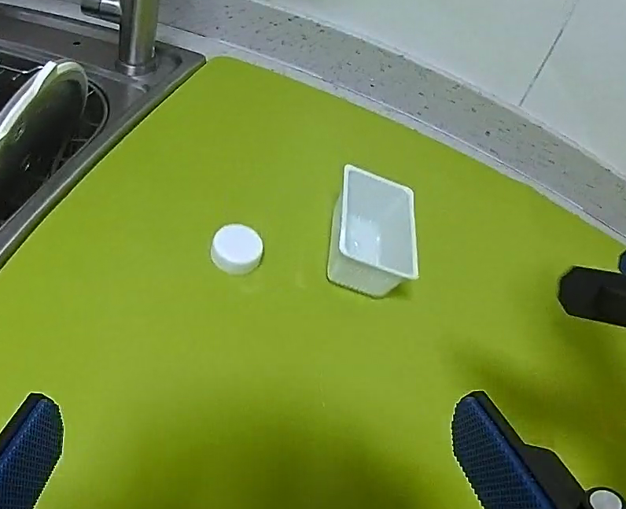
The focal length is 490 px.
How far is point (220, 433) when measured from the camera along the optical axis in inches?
9.10

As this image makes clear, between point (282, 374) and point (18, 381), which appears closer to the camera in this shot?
point (18, 381)

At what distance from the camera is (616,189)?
1.496 feet

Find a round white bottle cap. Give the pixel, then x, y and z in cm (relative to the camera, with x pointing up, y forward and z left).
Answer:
[237,248], at (0.3, 29.5, 4.6)

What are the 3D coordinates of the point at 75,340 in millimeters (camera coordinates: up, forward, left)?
(-47, 236, 128)

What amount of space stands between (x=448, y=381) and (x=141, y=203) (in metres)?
0.234

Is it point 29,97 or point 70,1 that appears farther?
point 70,1

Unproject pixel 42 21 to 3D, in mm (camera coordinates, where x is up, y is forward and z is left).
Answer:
(270, 439, 299)

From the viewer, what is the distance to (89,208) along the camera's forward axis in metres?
0.294

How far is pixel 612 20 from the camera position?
1.152 ft

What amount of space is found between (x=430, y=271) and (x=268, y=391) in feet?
0.519

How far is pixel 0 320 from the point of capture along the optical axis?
0.743 ft

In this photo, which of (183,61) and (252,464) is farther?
(183,61)

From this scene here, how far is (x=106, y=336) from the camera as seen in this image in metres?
0.244

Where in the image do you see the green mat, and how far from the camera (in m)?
[253,444], 0.232 m

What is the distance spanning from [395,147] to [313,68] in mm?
127

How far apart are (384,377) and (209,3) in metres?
0.408

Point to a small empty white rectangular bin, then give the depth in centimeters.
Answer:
(375,233), 34.9 centimeters

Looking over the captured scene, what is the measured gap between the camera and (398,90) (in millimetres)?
469

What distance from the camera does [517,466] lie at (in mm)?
82
